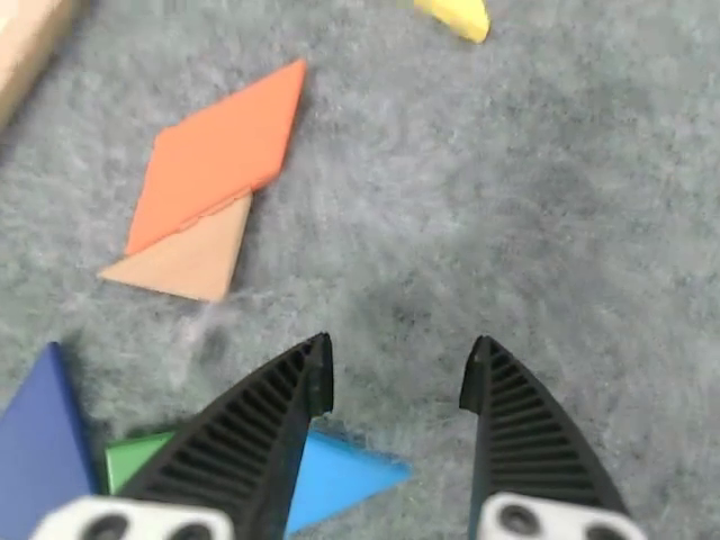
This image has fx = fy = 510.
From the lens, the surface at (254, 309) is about 15.8 centimetres away.
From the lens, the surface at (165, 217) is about 14.9 centimetres away.
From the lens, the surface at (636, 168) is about 17.8 centimetres away.
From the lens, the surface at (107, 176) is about 15.4 centimetres away.
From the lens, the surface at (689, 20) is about 18.5 centimetres away.
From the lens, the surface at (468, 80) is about 17.3 centimetres away.
